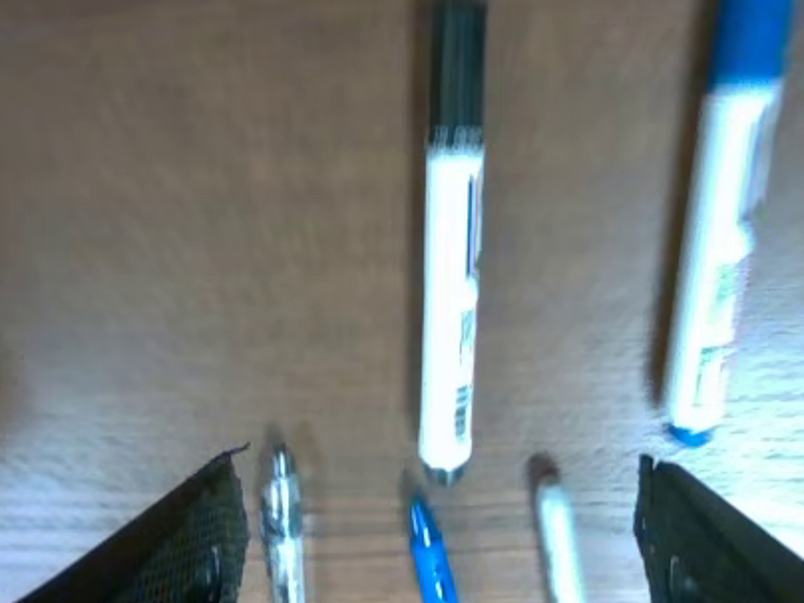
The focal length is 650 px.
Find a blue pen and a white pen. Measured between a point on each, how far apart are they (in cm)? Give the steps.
Blue pen: at (432, 566), depth: about 22.0 cm
White pen: at (454, 152), depth: about 17.1 cm
Gap across the image: about 13.4 cm
Depth gap = 22.0 - 17.1 = 4.9 cm
Straight-line distance = sqrt(gap across the image^2 + depth gap^2) = sqrt(13.4^2 + 4.9^2) = 14.3 cm
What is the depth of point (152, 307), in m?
0.21
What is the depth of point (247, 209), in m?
0.20
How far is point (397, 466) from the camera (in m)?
0.22
